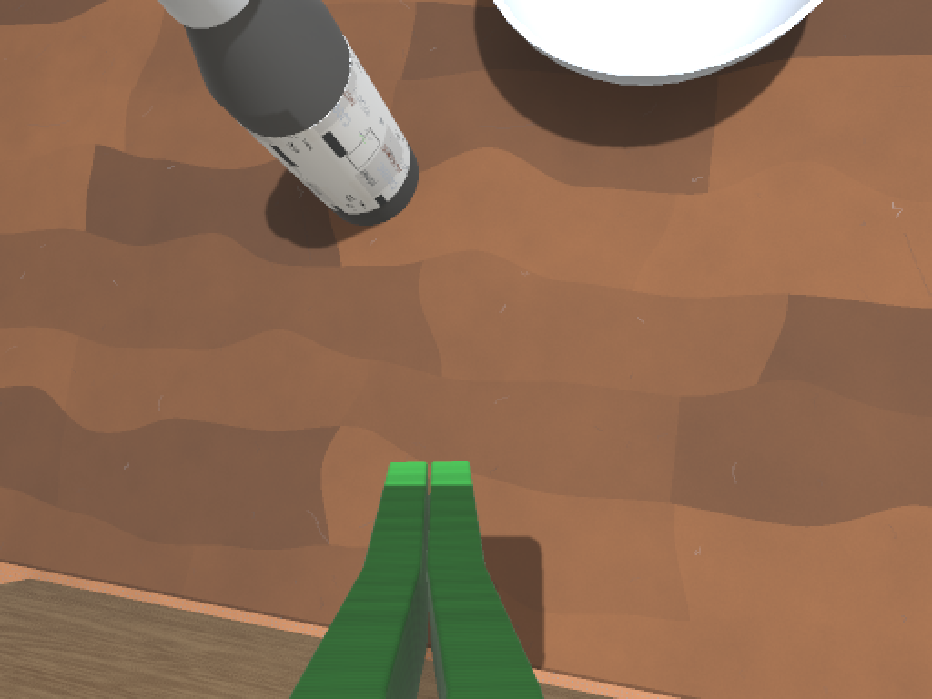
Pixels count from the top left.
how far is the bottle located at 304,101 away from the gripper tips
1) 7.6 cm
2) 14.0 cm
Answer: 2
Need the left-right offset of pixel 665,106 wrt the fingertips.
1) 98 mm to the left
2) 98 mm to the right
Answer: 2
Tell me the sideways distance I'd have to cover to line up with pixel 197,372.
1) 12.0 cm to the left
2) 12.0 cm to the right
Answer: 1
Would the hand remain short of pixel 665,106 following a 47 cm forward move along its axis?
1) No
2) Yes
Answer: 1
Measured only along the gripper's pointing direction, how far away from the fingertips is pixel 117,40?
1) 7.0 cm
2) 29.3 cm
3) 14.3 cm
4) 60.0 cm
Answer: 2
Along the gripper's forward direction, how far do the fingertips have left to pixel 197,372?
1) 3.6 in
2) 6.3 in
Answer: 2
